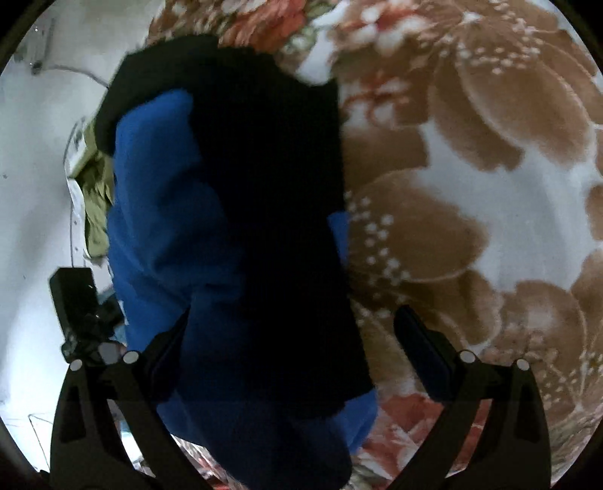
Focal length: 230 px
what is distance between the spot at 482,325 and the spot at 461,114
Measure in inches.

It's about 4.6 inches.

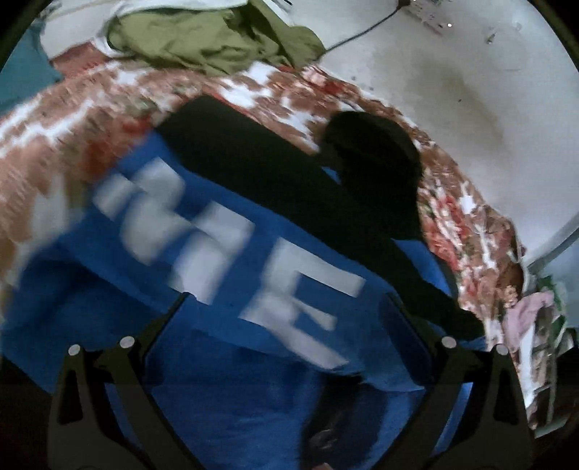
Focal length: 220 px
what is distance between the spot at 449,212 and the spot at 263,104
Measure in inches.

It's about 21.7 inches.

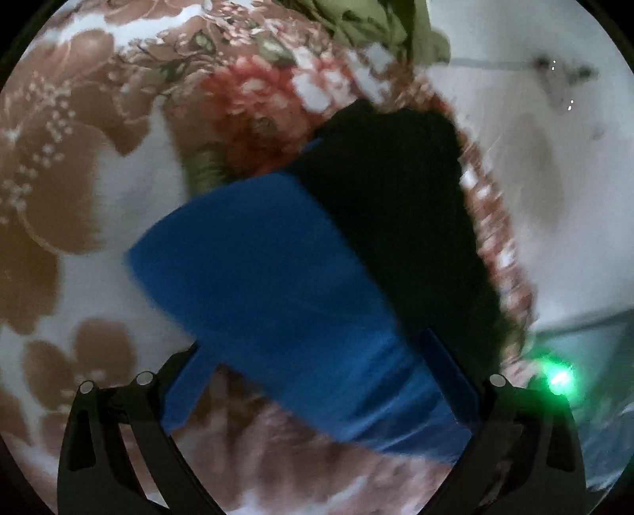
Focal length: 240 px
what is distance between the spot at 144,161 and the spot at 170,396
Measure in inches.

It's about 4.2 inches.

